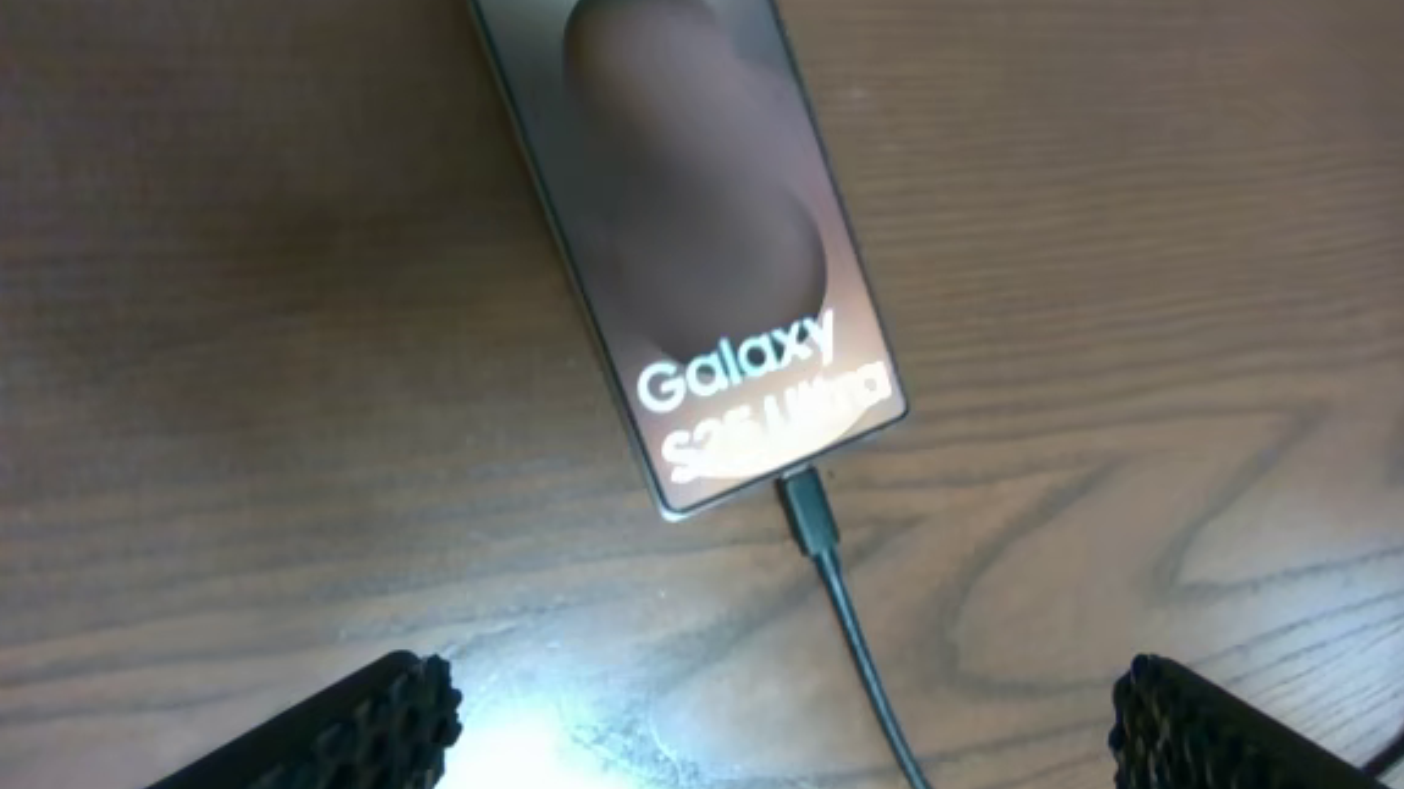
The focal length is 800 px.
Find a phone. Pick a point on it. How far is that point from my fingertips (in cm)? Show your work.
Where the fingertips would meet: at (777, 702), depth ≈ 9.5 cm
Phone: at (645, 64), depth ≈ 20.1 cm
Forward = object depth − fingertip depth = 20.1 − 9.5 = 10.6 cm
Right of the fingertips ≈ -3.4 cm
Down from the fingertips ≈ -12.5 cm
Total distance = √(forward² + right² + down²) = √(10.6² + (-3.4)² + (-12.5)²) = 16.7 cm
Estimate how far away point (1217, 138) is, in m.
0.29
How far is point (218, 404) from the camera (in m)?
0.17
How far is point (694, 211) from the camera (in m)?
0.21
